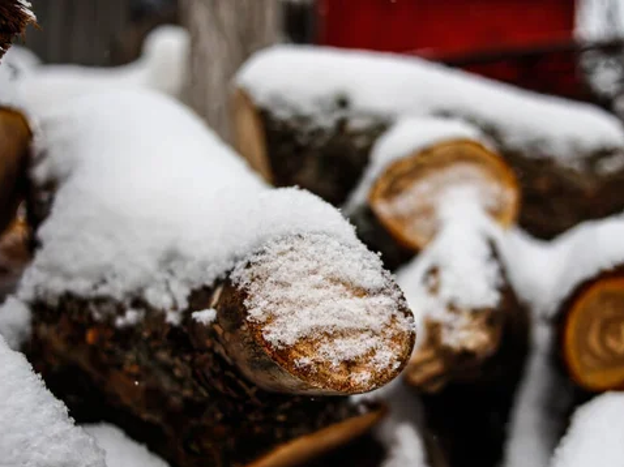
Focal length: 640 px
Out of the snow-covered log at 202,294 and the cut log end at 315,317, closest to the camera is the cut log end.
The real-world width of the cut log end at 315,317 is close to 0.104 m.
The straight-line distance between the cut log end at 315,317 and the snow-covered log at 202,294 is 0.094 m.
